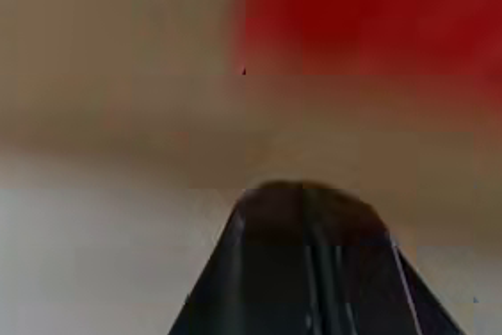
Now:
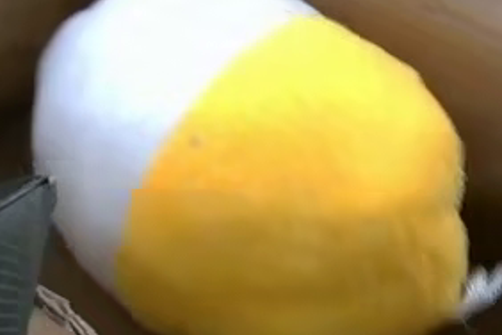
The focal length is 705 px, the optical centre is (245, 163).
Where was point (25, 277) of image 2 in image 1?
on the gripper
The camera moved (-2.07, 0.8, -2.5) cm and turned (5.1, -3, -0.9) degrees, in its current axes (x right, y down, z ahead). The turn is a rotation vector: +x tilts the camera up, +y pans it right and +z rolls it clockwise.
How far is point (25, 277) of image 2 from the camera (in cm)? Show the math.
Same point in image 1: it moves with the camera, so can't triangulate
Estimated depth ≈ 8.8 cm
